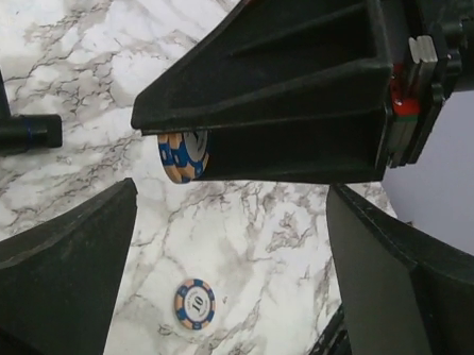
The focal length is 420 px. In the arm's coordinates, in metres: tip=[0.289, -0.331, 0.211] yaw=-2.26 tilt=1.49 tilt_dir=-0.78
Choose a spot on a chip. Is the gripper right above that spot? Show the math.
Chip: pixel (195, 296)
Where the gripper would land: (22, 286)
Error right in the picture ≈ 0.136 m
Error up in the picture ≈ 0.015 m (as if seen from straight overhead; perspective puts the point's pixel below the landing spot)
Picture right, in the arm's axes = (cos(yaw), sin(yaw)) = (cos(-2.26), sin(-2.26)) = (-0.636, -0.772)
Picture up, in the arm's axes = (-sin(yaw), cos(yaw)) = (0.772, -0.636)
Move = error right × picture right + error up × picture up = 0.136 × (-0.636, -0.772) + 0.015 × (0.772, -0.636) = (-0.075, -0.115) m
New position = tip + move = (0.289, -0.331) + (-0.075, -0.115) = (0.214, -0.446) m
Length of the move = √((-0.075)² + (-0.115)²) = 0.137 m
Lined up (within 0.02 m)? 0.137 ≥ 0.02, so no
